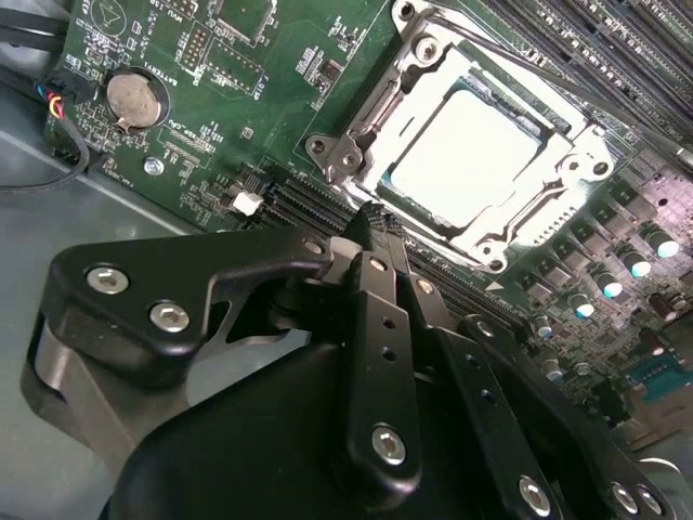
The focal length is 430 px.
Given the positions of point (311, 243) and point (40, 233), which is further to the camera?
point (40, 233)

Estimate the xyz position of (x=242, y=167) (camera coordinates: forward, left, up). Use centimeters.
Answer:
(17.4, 4.2, 3.7)

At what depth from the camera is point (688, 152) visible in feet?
0.505

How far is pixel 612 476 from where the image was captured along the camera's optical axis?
8.1 centimetres

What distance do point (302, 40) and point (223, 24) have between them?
0.028 m

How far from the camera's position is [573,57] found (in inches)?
5.60

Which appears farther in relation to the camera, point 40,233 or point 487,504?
point 40,233

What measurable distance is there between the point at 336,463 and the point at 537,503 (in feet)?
0.102

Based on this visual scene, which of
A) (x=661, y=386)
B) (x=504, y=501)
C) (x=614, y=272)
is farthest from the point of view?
(x=661, y=386)

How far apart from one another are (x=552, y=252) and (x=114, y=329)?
0.573 ft

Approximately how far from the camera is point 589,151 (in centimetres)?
15.8

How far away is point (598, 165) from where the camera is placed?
0.165m

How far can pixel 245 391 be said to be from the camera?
0.069 metres

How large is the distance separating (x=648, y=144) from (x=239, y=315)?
15.8 cm

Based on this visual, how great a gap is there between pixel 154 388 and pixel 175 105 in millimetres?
128

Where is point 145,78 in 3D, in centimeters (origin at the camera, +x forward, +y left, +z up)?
(15.4, 7.2, 6.5)

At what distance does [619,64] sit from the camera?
143mm

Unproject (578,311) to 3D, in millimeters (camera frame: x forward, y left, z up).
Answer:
(191, -105, -24)

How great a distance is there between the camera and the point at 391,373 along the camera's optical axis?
7.8 centimetres

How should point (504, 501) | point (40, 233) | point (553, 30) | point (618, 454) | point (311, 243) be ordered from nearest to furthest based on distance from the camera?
point (504, 501) → point (618, 454) → point (311, 243) → point (553, 30) → point (40, 233)

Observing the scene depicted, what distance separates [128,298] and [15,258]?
0.493ft

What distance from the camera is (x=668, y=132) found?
154mm

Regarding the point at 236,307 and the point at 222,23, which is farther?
the point at 222,23
